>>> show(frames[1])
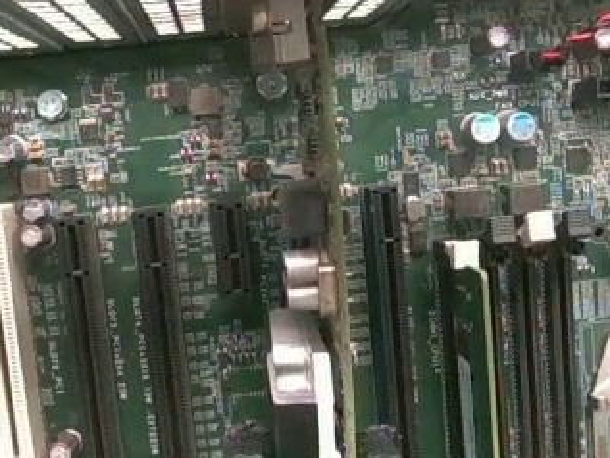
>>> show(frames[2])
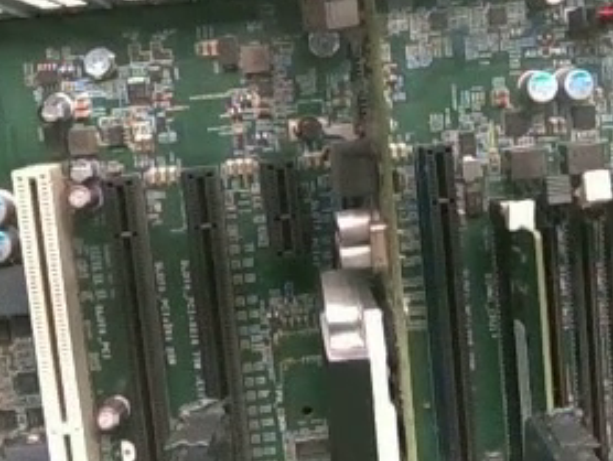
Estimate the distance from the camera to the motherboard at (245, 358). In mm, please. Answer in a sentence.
Measured from the camera, the motherboard at (245, 358) is 239 millimetres away.
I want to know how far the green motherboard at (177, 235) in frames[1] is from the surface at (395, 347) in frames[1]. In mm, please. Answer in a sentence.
The distance separating the green motherboard at (177, 235) in frames[1] and the surface at (395, 347) in frames[1] is roughly 67 millimetres.
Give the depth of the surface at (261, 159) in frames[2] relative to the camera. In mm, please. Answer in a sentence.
The distance from the camera to the surface at (261, 159) in frames[2] is 231 millimetres.
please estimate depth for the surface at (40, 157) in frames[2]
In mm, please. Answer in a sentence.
Along the camera's viewing axis, the surface at (40, 157) in frames[2] is 229 millimetres out.
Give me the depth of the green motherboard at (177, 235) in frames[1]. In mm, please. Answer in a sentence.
From where the picture was taken, the green motherboard at (177, 235) in frames[1] is about 206 millimetres away.
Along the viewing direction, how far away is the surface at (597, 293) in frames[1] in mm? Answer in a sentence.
The surface at (597, 293) in frames[1] sits 220 millimetres from the camera.
